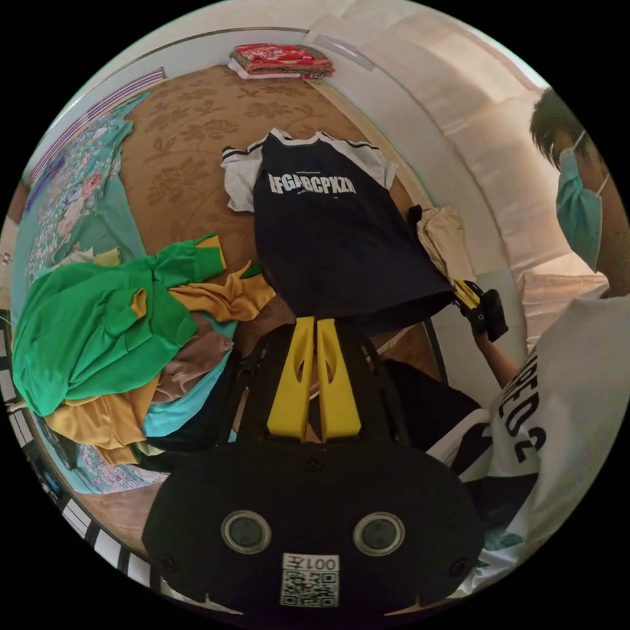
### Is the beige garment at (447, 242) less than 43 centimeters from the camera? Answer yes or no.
No

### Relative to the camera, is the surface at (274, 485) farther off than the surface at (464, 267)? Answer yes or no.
No

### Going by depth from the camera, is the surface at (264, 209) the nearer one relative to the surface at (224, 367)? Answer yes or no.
No

